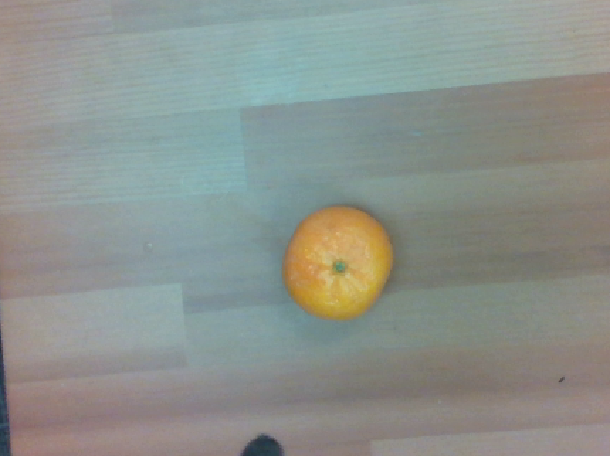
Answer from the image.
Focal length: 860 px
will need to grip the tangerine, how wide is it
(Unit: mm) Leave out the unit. 47
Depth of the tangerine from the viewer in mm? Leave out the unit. 386
